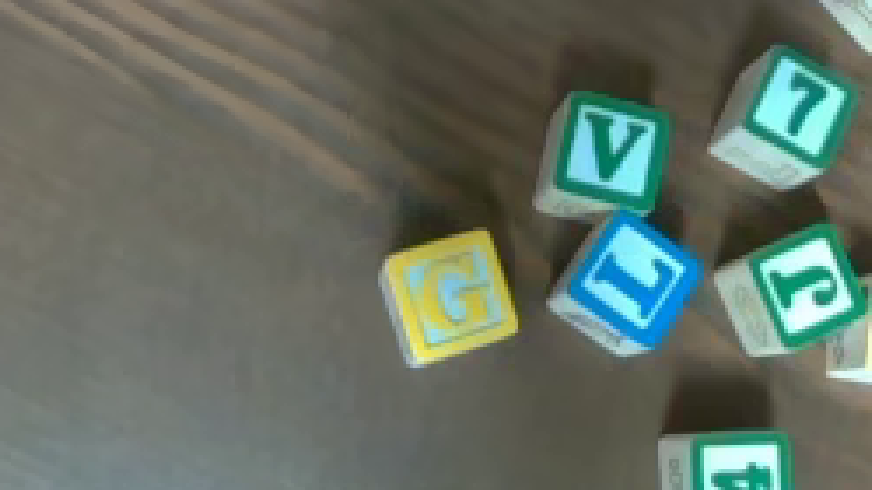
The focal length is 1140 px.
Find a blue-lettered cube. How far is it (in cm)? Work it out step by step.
Pixel: (628, 281)
Opposite edges: (591, 338), (661, 233)
Apparent span = √((661 - 591)² + (338 - 233)²) = 126 px
Real span ≈ 3.6 cm
Distance from the camera = focal length · real span / apparent span = 1140 · 3.6 / 126 = 32.6 cm
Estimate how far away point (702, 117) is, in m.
0.364
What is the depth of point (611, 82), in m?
0.358
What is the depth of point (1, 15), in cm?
31.9
